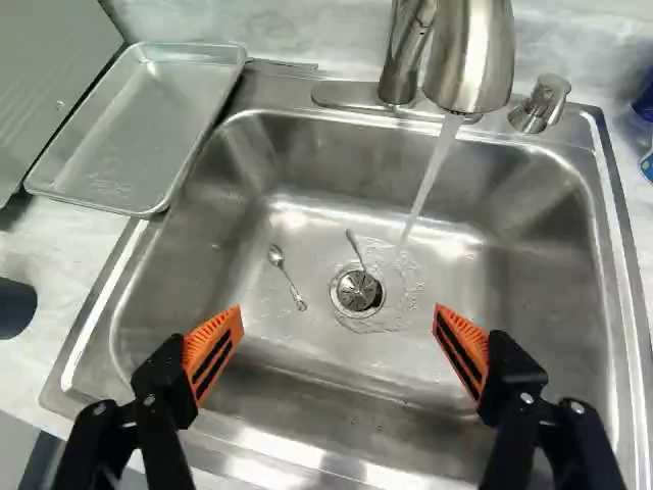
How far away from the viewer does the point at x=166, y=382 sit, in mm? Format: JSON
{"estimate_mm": 107}
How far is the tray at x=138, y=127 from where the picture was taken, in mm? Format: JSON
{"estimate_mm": 377}
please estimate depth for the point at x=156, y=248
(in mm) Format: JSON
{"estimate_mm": 321}
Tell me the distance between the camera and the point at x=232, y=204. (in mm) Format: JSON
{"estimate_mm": 426}
